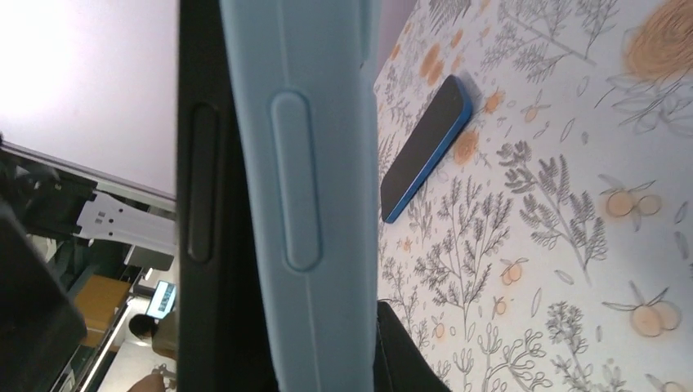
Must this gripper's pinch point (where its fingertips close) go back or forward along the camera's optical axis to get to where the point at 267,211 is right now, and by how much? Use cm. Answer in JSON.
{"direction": "back", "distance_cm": 5.3}

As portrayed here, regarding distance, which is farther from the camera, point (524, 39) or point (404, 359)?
point (524, 39)

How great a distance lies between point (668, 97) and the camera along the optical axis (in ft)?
0.47

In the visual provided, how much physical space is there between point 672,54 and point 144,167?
942 mm

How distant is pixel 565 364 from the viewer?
0.475ft

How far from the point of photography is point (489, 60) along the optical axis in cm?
28.5

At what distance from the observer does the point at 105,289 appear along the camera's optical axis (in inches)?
108.59

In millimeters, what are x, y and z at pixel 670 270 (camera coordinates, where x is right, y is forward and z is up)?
(113, 121, -25)

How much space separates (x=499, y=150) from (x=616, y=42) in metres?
0.08

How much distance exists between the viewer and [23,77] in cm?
71.3

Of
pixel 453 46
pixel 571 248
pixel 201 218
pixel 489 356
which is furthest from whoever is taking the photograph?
pixel 453 46

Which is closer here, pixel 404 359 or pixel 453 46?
pixel 404 359

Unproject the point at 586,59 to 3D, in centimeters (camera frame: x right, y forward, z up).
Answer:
(12.9, 18.8, 7.6)

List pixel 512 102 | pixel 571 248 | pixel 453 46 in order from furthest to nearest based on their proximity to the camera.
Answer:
pixel 453 46 > pixel 512 102 > pixel 571 248

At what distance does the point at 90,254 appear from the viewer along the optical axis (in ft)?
9.35

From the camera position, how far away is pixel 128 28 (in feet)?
2.13

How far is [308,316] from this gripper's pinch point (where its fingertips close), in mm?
54

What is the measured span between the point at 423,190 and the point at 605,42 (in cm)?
16.9

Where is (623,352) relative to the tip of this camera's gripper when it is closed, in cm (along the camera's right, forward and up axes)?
(9.8, 3.1, -2.2)

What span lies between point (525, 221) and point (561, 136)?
0.162 ft

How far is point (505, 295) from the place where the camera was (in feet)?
0.61

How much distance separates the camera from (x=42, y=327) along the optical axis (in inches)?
5.94

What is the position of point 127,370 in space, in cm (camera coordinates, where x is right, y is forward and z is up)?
(-167.4, 263.1, -129.7)

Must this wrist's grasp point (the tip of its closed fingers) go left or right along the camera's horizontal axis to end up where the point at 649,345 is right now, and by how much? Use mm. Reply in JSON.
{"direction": "right", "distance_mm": 102}

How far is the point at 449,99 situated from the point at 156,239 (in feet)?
1.44

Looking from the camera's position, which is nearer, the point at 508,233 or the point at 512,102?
the point at 508,233

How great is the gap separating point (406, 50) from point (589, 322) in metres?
0.47
